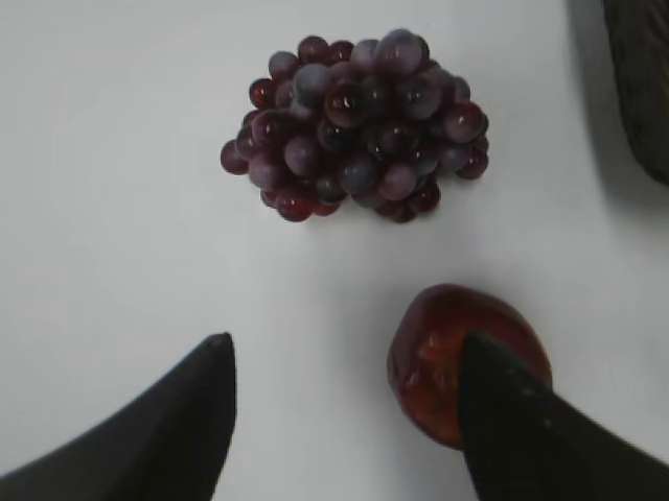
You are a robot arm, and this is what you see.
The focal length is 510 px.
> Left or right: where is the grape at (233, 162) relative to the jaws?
left
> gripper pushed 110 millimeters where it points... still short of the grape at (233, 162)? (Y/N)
Y
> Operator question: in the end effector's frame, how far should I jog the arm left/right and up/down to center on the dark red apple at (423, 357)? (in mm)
35 to the right / 55 down
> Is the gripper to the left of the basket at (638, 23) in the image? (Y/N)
Y
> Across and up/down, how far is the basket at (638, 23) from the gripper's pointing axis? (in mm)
128 to the right / 80 up
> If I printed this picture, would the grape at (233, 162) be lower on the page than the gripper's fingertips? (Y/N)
N
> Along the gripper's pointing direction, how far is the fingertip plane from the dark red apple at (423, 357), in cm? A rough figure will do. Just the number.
9
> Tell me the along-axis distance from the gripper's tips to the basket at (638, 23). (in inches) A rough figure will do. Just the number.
6
